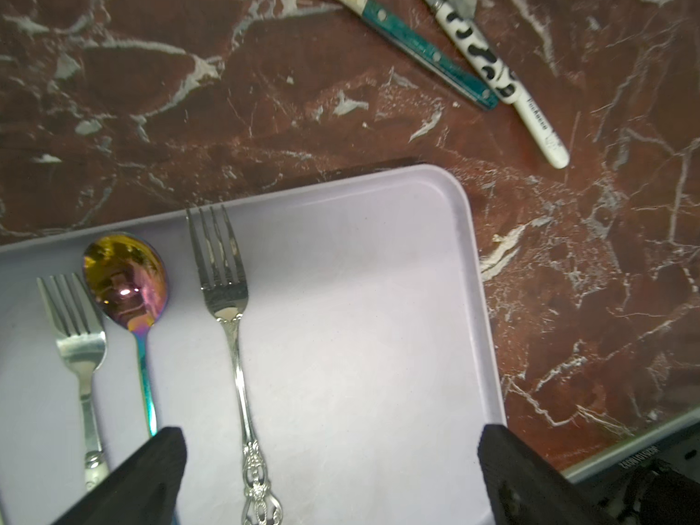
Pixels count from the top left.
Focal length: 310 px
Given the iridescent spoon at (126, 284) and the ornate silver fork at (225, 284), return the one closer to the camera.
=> the iridescent spoon
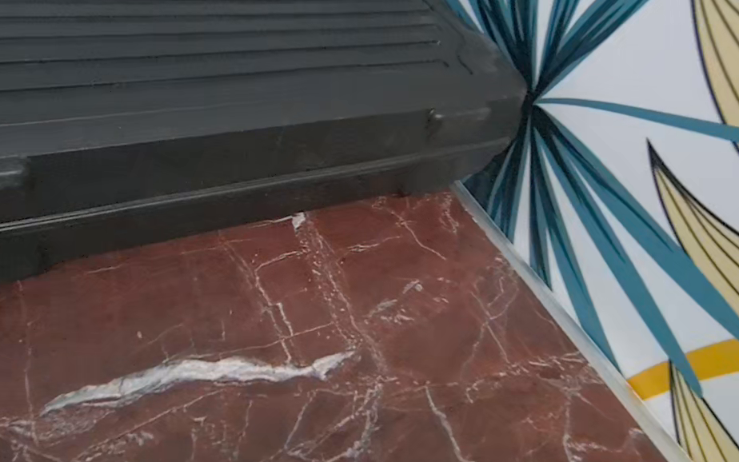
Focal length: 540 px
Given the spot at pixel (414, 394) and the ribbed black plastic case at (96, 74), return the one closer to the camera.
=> the ribbed black plastic case at (96, 74)
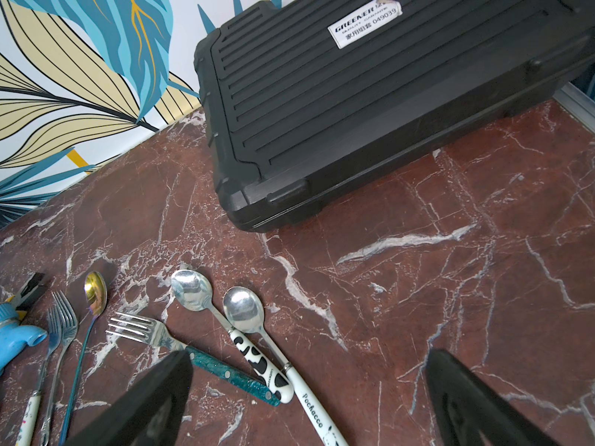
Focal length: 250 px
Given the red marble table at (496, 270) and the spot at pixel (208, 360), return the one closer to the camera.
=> the red marble table at (496, 270)
